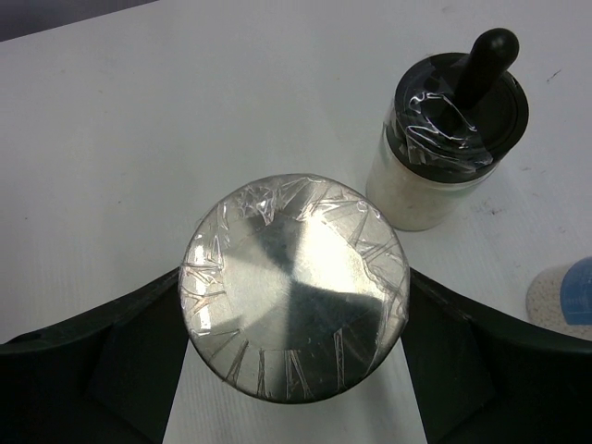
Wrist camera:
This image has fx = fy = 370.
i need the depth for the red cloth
The camera can't see the red cloth from here.

